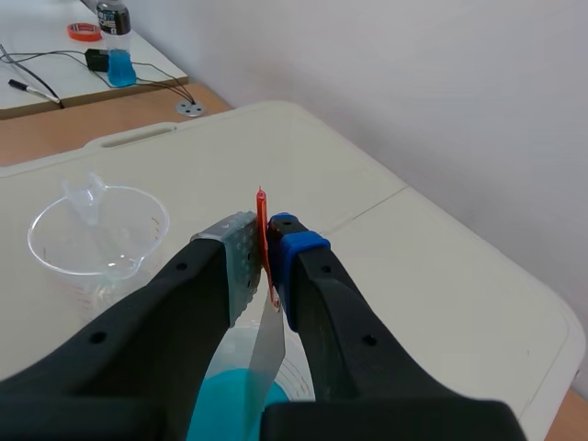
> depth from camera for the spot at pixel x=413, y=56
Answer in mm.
That's 574 mm.
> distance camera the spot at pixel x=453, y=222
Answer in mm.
Close to 483 mm.
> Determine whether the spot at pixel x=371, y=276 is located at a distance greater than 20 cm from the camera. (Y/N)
Y
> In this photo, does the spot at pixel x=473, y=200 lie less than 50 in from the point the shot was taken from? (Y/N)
Y
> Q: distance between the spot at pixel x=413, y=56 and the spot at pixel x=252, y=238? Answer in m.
Roughly 0.564 m.
